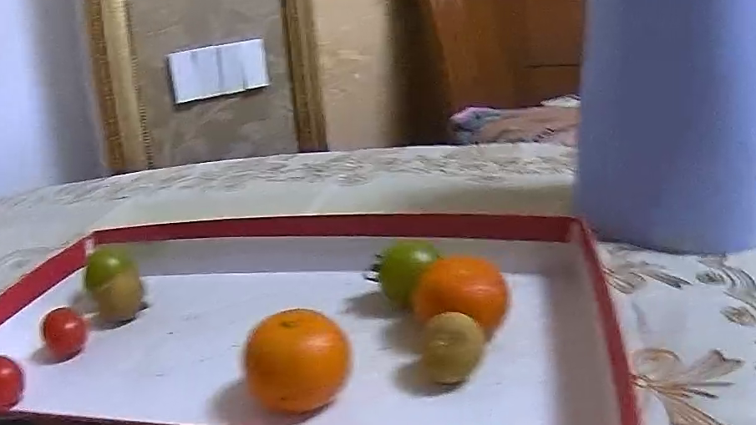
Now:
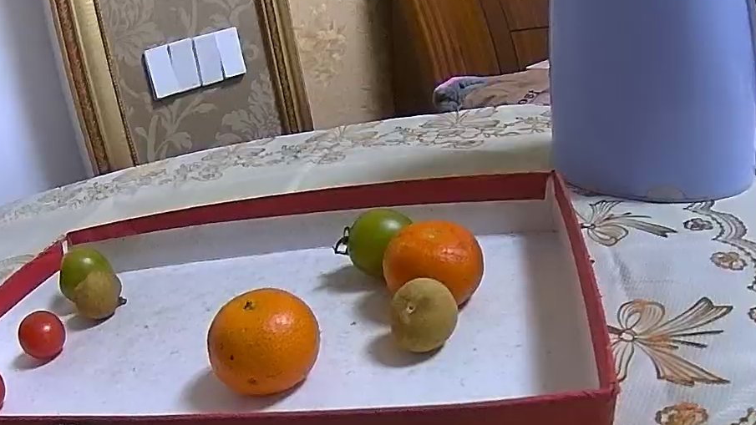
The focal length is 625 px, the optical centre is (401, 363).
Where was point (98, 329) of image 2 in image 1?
[121, 330]
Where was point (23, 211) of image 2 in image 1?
[40, 202]
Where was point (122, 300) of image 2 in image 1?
[146, 303]
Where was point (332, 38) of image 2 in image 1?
[355, 58]
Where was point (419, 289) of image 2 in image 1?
[452, 323]
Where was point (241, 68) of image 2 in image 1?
[264, 81]
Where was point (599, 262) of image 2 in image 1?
[620, 310]
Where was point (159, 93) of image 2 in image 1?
[180, 98]
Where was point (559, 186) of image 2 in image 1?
[584, 232]
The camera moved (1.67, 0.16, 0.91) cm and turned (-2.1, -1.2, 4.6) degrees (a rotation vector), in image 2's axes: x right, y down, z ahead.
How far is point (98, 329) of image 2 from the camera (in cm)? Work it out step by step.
Match in image 1: (121, 330)
Lens distortion: too large to triangulate
Depth by eye ≈ 31.4 cm
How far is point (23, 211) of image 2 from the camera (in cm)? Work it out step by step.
Match in image 1: (40, 202)
Lens distortion: too large to triangulate
Depth by eye ≈ 63.0 cm
